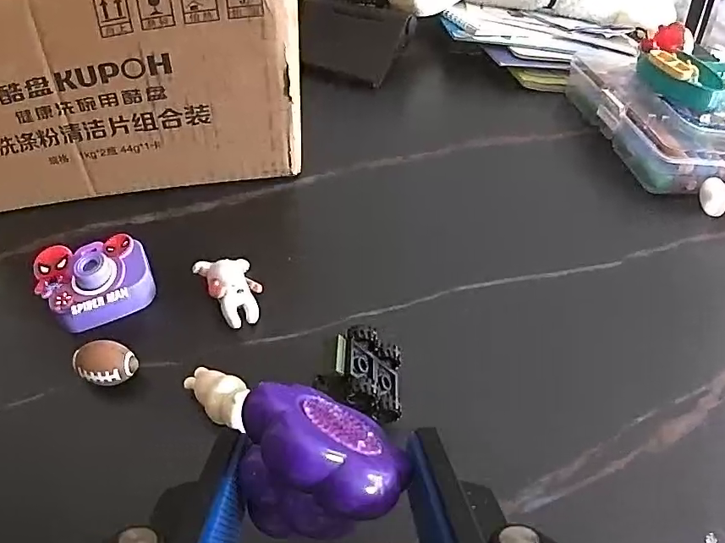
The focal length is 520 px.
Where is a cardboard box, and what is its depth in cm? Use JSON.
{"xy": [132, 53], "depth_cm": 22.9}
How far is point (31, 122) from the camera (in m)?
0.250
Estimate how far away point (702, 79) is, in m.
0.316
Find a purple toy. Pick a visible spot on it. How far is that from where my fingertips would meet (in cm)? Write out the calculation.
Where the fingertips would meet: at (332, 444), depth ~ 12.9 cm
Purple toy: at (321, 469), depth ~ 9.5 cm
Forward = object depth - fingertip depth = 9.5 - 12.9 = -3.4 cm
Right of the fingertips ~ -0.2 cm
Down from the fingertips ~ -0.5 cm
Total distance = sqrt(forward**2 + right**2 + down**2) = sqrt((-3.4)**2 + (-0.2)**2 + (-0.5)**2) = 3.4 cm
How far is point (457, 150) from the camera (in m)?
0.331
